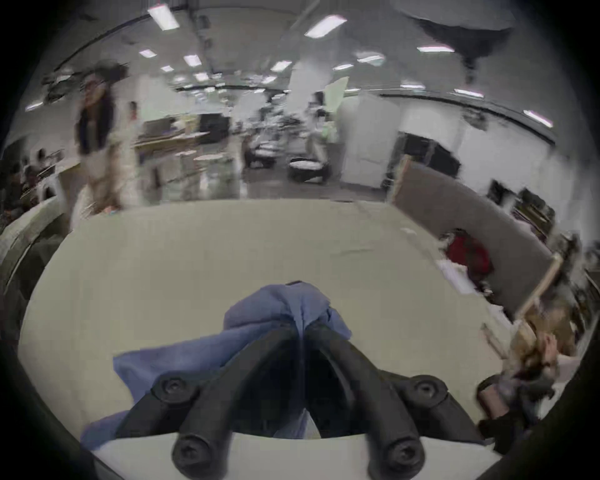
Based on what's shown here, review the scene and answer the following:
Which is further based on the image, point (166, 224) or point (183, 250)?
point (166, 224)

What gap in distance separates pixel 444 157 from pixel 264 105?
4.00 m

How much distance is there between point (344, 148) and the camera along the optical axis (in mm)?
2752

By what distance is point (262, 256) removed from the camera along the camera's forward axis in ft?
1.73

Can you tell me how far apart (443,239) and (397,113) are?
3.10 meters

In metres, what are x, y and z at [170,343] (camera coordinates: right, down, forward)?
(-0.256, 0.204, 0.249)

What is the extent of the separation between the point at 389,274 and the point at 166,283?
67.3cm

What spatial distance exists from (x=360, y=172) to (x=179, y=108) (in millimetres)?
6808

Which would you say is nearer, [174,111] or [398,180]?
[398,180]

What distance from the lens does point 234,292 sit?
1.305 feet

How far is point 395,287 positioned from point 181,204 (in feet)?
3.11

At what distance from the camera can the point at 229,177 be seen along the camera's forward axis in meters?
2.73

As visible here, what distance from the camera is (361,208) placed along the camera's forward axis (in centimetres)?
102.0

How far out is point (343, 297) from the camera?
1.463 ft

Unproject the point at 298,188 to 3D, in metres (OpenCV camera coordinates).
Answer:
(-0.031, -0.797, 2.655)

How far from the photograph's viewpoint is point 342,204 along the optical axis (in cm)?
101.3

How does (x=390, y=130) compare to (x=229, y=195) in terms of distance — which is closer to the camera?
(x=229, y=195)

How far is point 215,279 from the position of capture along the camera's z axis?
41.8cm

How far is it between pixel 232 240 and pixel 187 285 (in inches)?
8.91

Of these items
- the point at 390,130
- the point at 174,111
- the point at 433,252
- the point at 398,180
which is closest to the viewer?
the point at 433,252

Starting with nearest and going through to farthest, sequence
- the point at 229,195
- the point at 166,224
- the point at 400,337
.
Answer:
1. the point at 400,337
2. the point at 166,224
3. the point at 229,195

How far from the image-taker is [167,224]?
0.57m

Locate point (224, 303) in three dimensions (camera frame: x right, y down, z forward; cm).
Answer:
(-17.4, 14.5, 36.6)
